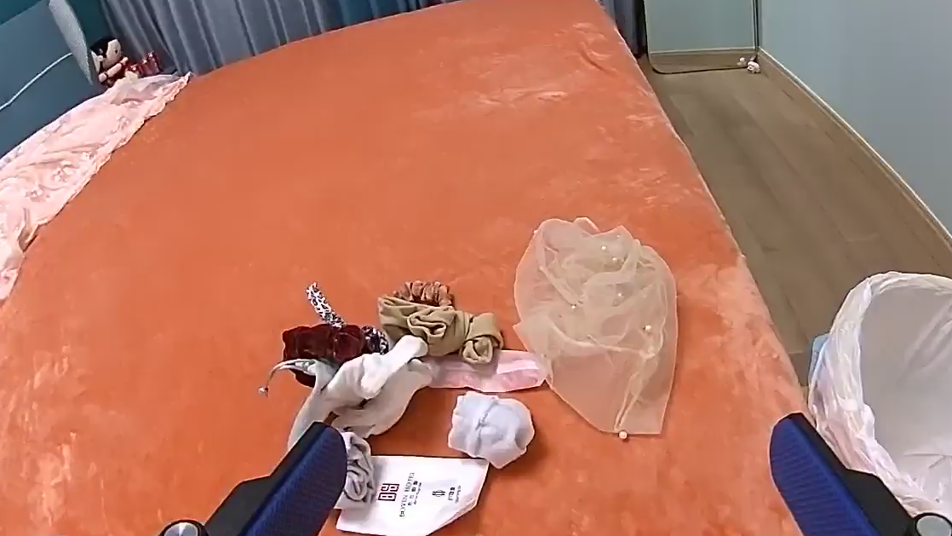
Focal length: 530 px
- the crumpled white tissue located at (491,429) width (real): 2.3 inches
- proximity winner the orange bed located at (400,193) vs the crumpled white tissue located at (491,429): The crumpled white tissue
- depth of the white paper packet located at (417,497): 13.4 inches
